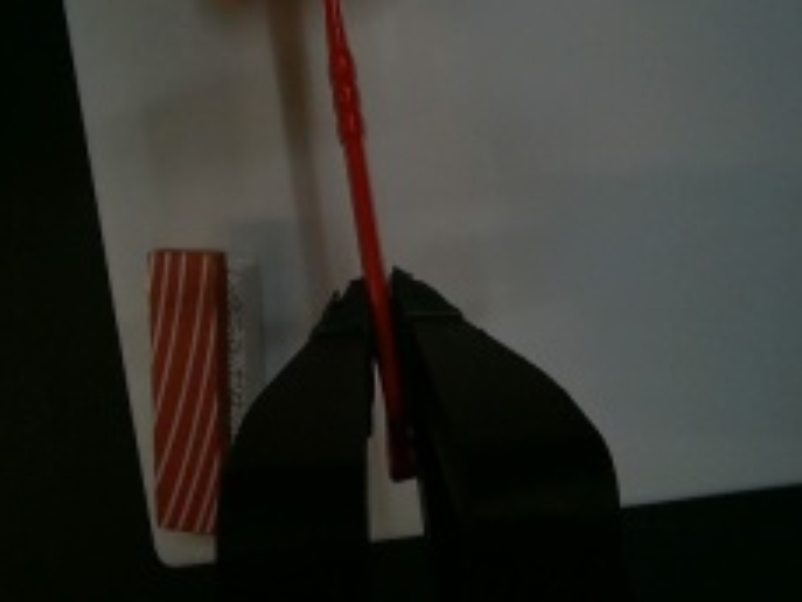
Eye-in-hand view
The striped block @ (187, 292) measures 24 millimeters across.
